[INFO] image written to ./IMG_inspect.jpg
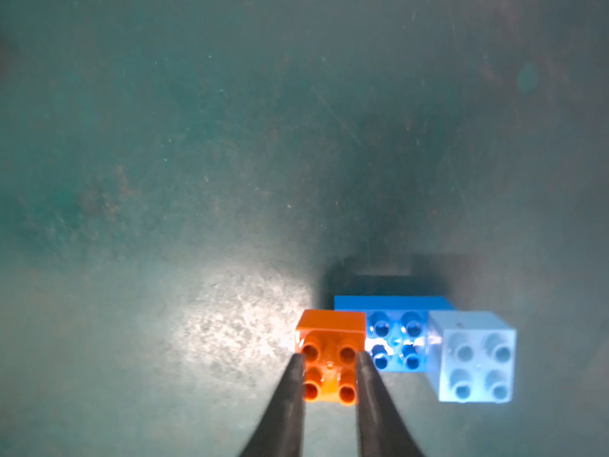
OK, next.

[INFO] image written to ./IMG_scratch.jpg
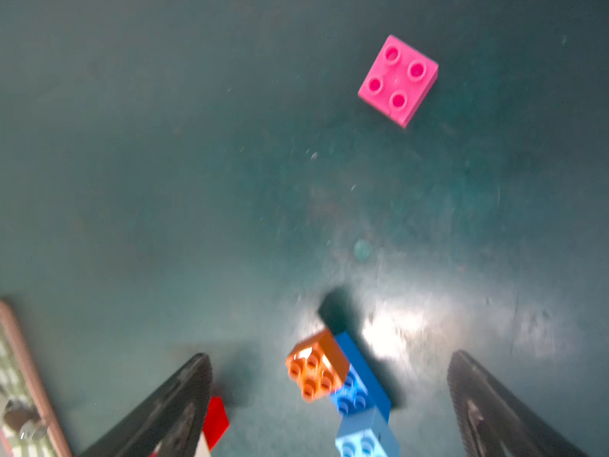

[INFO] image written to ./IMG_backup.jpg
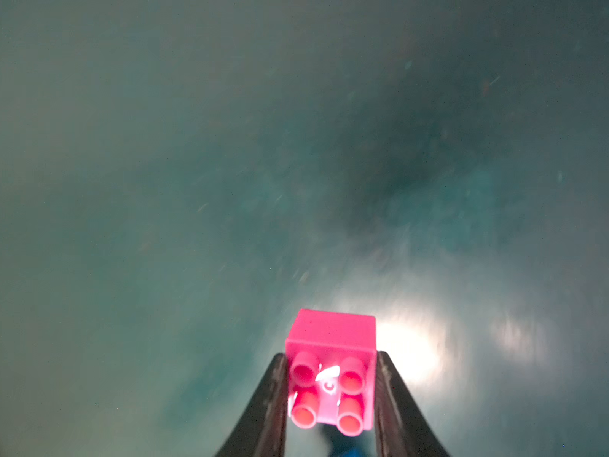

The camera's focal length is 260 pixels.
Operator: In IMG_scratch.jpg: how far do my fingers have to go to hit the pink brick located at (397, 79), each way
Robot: Right by 4.3 cm, then up by 9.2 cm, then forward by 10.3 cm
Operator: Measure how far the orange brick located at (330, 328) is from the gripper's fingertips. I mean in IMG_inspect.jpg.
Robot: 1.9 cm
